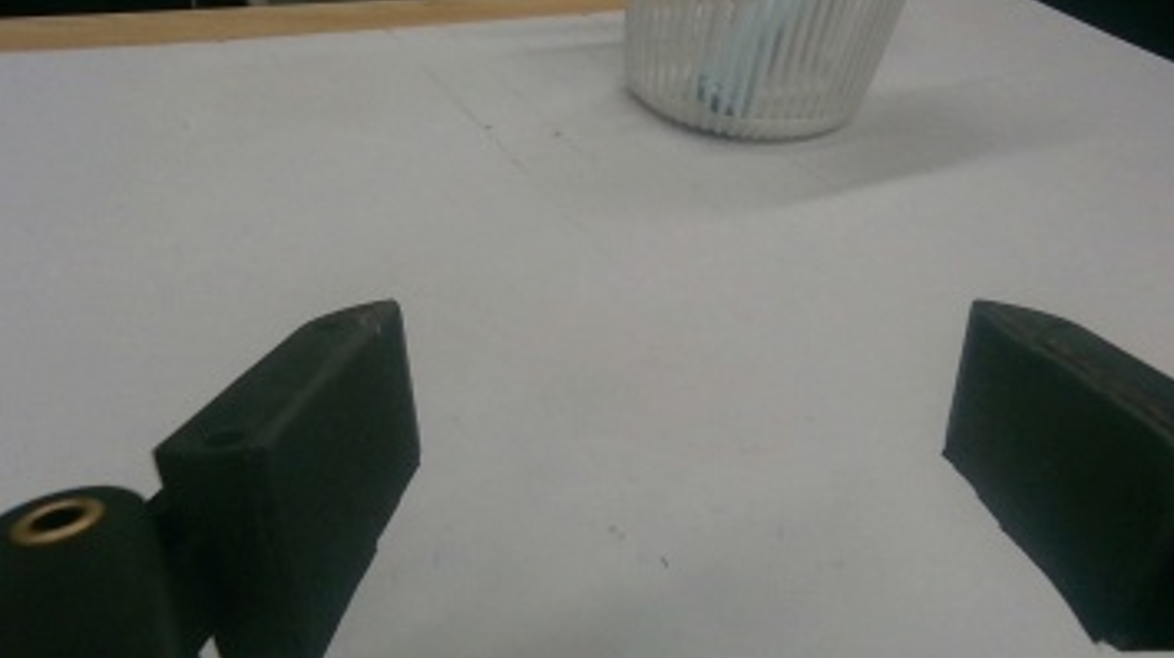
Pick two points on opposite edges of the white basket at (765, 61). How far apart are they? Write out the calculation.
Real size ≈ 12.2 cm
Edge pixels: (623, 67), (878, 67)
Size in the image = 878 − 623 = 255 px
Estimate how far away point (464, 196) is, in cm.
27.3
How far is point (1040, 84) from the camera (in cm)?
46.9
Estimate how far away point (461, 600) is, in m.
0.158
